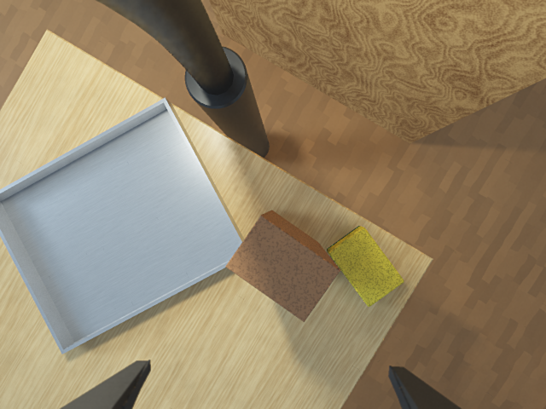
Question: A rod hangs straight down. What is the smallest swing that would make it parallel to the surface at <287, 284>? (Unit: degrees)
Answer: 90 deg.

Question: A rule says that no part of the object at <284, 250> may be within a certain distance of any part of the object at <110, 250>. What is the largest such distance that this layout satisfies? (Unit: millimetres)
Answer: 8 mm.

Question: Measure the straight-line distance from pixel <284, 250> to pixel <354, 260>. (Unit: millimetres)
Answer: 210 mm.

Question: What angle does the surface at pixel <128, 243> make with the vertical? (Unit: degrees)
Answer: 90 deg.

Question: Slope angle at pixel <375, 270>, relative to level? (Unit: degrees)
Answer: 0 deg.

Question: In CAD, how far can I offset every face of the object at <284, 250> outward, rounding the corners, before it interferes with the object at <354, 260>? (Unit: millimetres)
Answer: 15 mm.

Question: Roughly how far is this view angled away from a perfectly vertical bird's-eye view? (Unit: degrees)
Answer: 2 deg.

